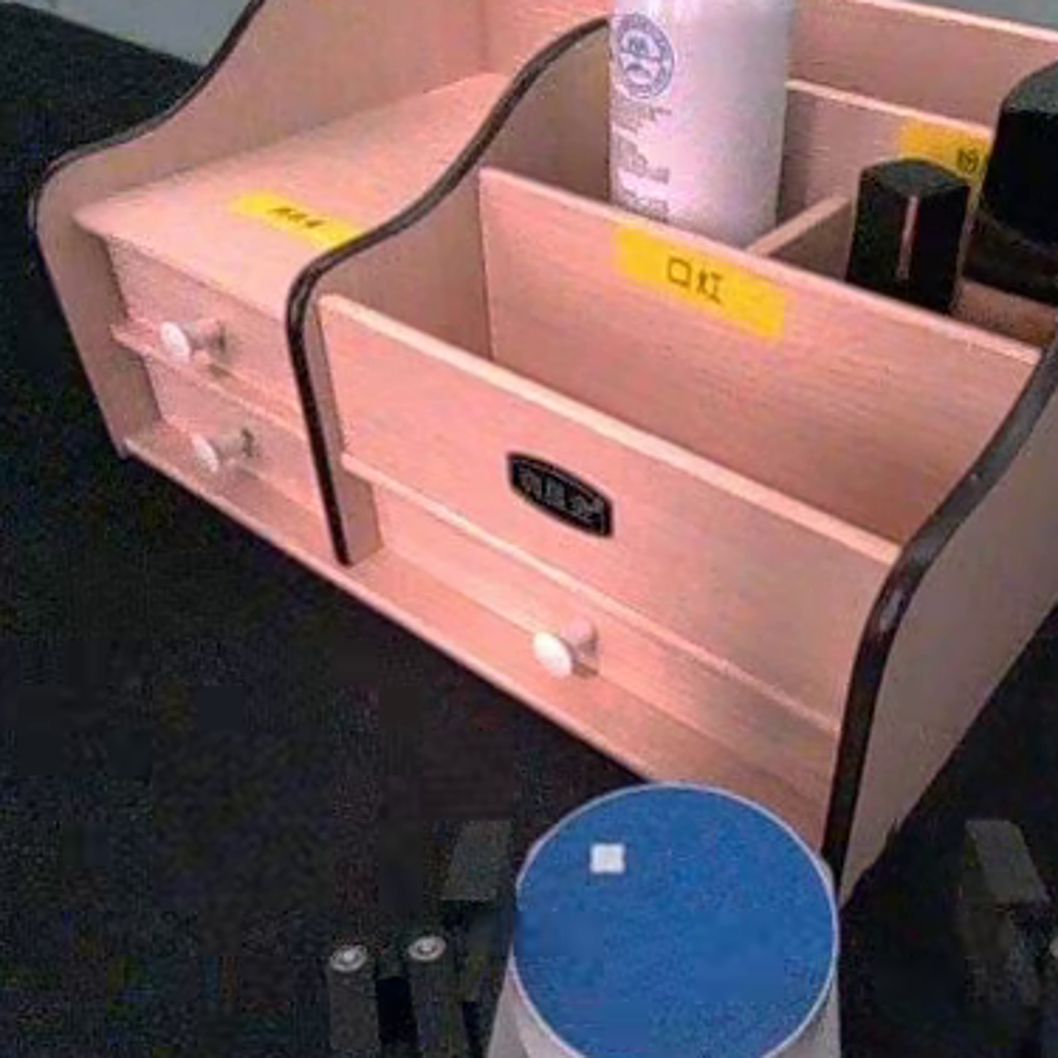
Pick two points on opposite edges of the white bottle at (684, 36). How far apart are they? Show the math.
Actual size ≈ 4.3 cm
Opposite edges: (610, 36), (791, 36)
Size in the image = 791 − 610 = 181 px
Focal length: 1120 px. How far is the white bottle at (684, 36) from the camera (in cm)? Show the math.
Depth = focal length × actual size ÷ size in the image = 1120 × 4.3 ÷ 181 = 26.6 cm
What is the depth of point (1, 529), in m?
0.34
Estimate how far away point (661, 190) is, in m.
0.28
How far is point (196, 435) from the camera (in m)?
0.36
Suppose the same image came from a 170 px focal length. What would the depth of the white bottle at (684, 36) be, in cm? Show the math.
Depth = focal length × actual size ÷ size in the image = 170 × 4.3 ÷ 181 = 4.0 cm
